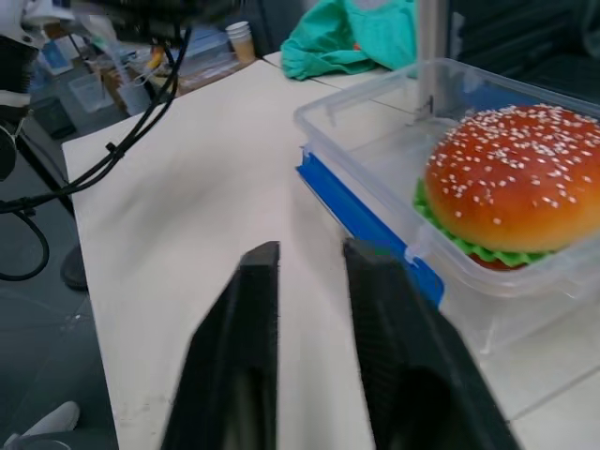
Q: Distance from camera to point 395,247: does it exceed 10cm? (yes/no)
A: Yes.
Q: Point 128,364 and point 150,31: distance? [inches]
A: Approx. 9.2in.
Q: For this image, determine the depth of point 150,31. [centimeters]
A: Approx. 26.0cm.
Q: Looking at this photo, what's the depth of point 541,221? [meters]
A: Approx. 0.160m.
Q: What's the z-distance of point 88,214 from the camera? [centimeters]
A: Approx. 40.9cm.
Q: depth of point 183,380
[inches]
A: Approx. 2.4in.
